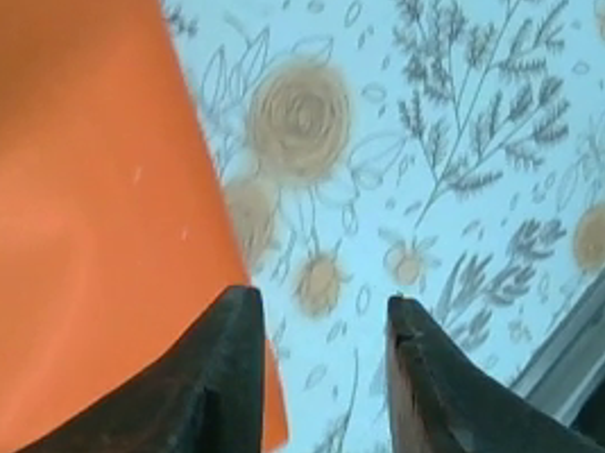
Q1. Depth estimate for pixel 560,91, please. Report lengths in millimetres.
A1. about 351 millimeters

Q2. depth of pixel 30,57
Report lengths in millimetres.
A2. about 204 millimeters

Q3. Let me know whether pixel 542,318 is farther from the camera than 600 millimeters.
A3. no

